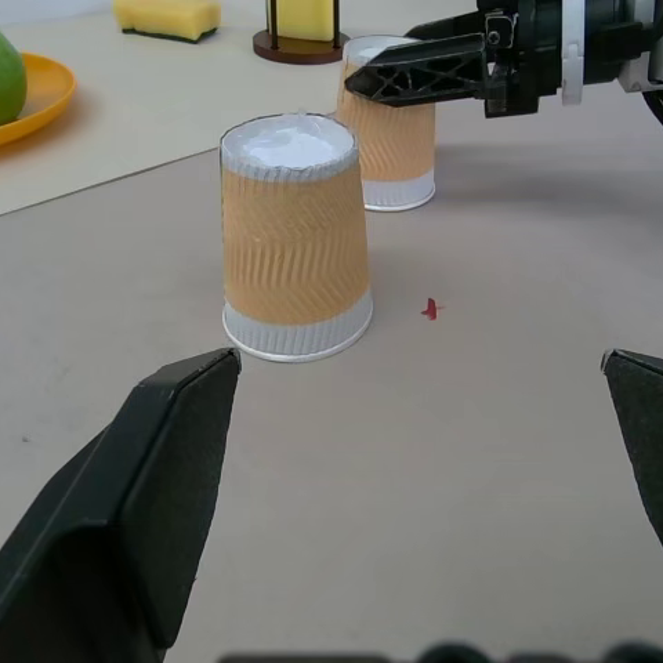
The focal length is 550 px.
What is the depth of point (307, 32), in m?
0.566
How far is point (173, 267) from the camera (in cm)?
28.5
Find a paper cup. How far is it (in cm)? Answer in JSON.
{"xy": [294, 224], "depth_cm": 20.6}
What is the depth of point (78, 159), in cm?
36.9
